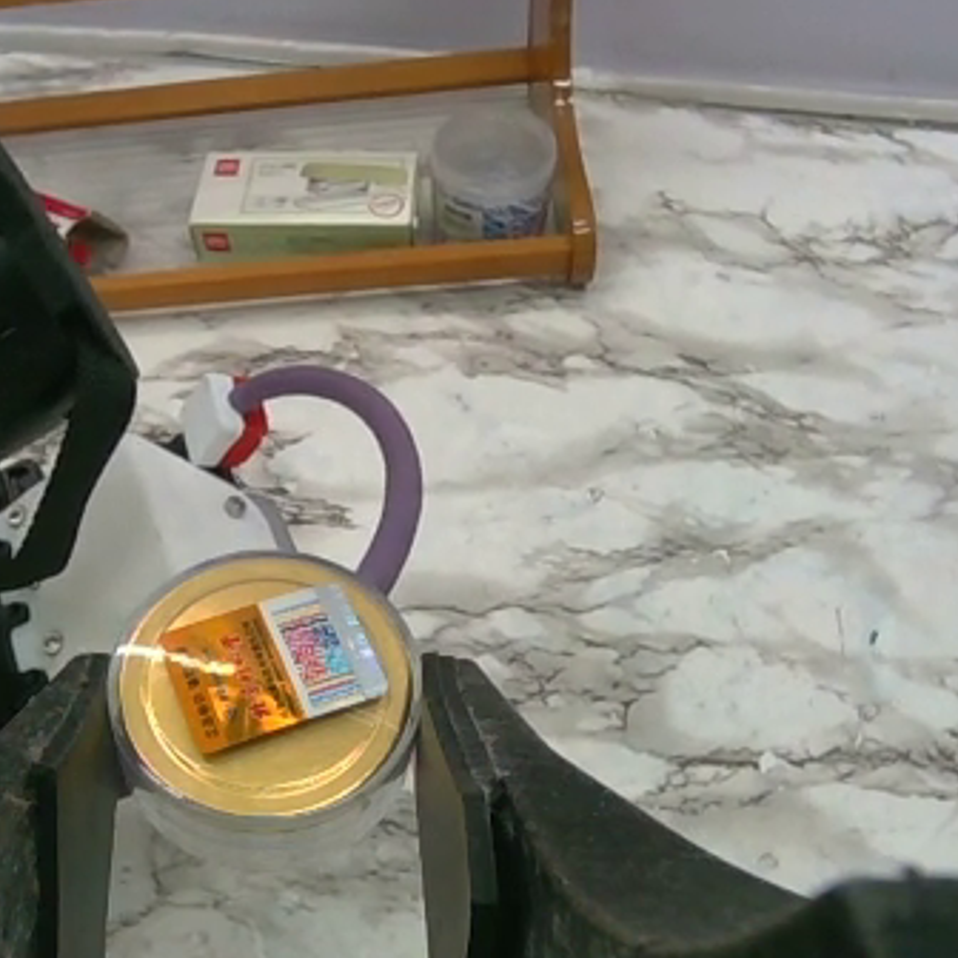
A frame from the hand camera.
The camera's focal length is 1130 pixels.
Let's figure out how wide the round gold-topped cap located at <309, 765> is.
1.5 in or so.
Camera-to-round gold-topped cap located at <309, 765> range?
Maybe 5.2 in.
